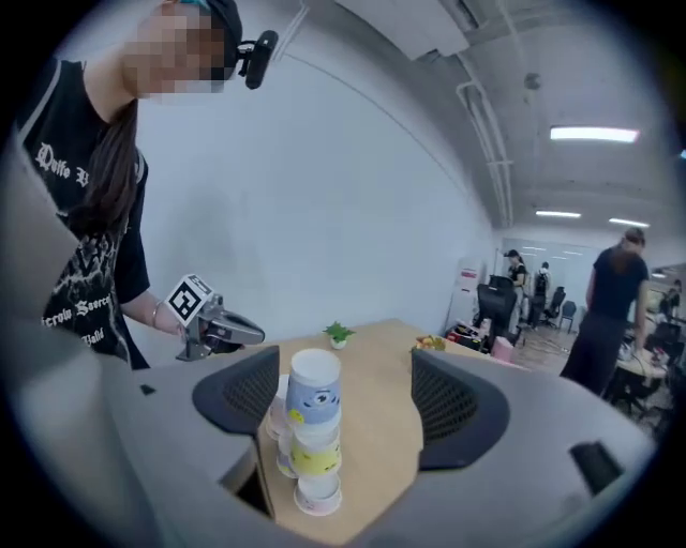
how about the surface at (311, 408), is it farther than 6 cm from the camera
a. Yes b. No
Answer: a.
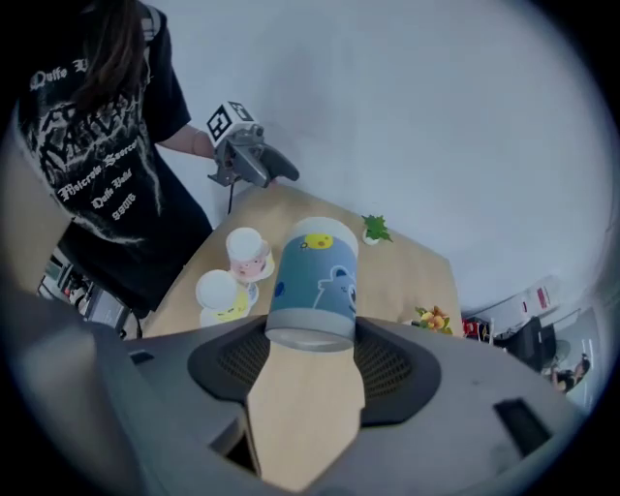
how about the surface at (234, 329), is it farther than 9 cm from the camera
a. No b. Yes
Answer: a.
